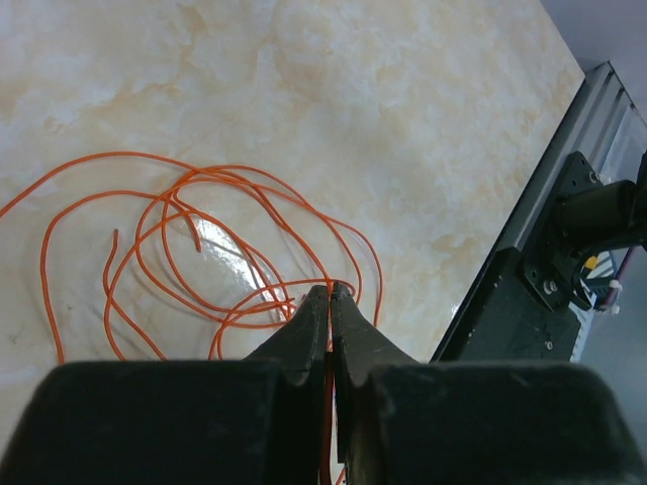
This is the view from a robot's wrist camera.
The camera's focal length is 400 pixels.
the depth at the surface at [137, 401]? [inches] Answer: 1.3 inches
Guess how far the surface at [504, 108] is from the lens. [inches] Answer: 15.8 inches
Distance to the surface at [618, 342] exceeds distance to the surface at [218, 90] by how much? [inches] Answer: 7.1 inches
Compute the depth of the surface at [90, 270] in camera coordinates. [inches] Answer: 7.5 inches
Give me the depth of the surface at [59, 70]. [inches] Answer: 7.9 inches
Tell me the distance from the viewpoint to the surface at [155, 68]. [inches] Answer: 8.9 inches
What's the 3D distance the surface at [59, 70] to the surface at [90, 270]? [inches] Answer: 4.1 inches
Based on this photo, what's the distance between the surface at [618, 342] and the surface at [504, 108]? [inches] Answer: 11.0 inches
